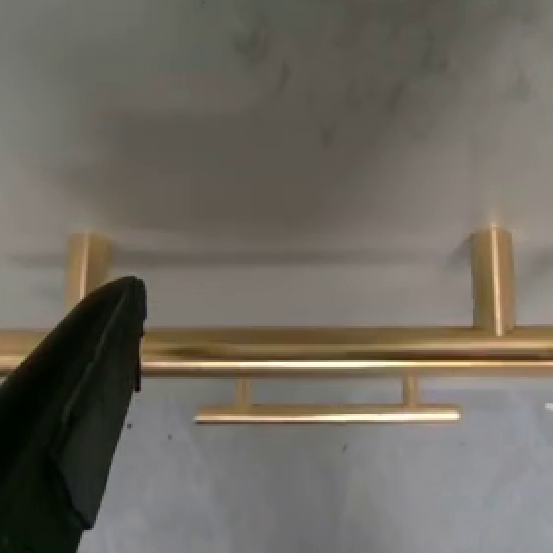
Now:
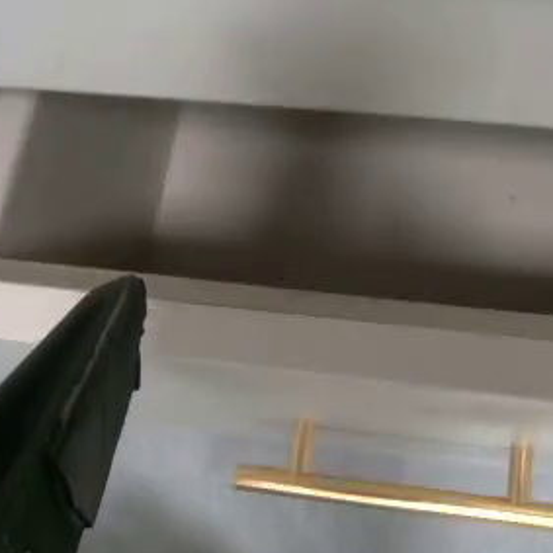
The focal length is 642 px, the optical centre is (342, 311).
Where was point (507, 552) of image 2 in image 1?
out of view
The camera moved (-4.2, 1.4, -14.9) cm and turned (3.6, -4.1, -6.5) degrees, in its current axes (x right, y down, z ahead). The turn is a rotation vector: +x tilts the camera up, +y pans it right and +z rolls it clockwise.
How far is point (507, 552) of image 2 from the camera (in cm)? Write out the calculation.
Match in image 1: out of view, so can't triangulate
Depth ≈ 66.6 cm
